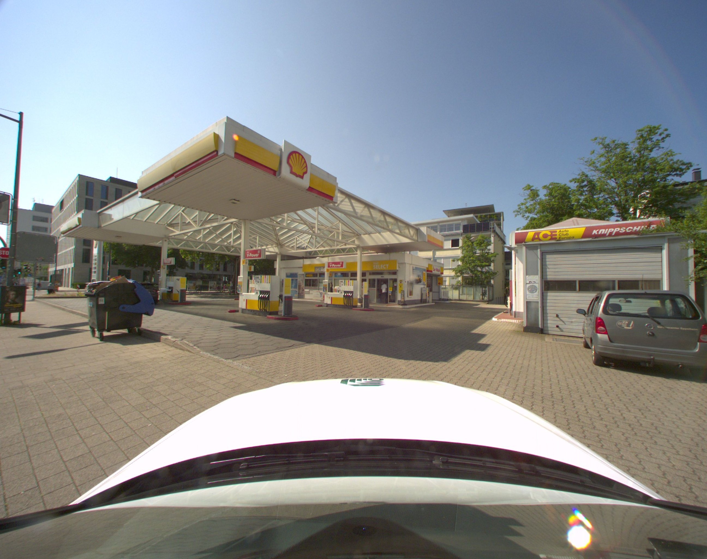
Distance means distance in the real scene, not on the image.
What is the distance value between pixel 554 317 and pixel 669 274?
10.4ft

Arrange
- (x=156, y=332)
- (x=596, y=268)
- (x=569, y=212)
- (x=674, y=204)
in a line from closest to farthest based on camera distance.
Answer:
(x=156, y=332)
(x=596, y=268)
(x=674, y=204)
(x=569, y=212)

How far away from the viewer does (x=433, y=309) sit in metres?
18.5

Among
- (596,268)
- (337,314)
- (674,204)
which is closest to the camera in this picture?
(596,268)

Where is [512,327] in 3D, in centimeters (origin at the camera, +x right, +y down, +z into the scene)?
(618, 198, 1061)

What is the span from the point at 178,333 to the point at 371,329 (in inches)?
230

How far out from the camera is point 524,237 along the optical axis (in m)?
13.0

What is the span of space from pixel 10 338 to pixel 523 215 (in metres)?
40.0

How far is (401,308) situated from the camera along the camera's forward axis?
18.9 m

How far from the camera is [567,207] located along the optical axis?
30.5 m

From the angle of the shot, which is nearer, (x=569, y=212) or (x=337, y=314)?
(x=337, y=314)

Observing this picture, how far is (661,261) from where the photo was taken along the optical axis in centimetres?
811

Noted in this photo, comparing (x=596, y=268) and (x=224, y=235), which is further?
(x=224, y=235)

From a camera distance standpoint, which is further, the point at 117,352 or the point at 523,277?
the point at 523,277

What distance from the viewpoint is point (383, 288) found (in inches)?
906

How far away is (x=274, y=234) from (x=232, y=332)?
20.0m

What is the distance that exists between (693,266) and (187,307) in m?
21.7

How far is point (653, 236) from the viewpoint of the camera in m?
8.22

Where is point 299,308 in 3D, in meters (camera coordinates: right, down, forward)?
(-3.84, 1.95, 17.08)

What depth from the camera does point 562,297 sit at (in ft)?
31.2

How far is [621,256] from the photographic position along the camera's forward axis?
8651mm

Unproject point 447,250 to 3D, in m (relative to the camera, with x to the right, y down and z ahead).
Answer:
(12.80, -3.88, 38.00)

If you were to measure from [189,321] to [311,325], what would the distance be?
471cm
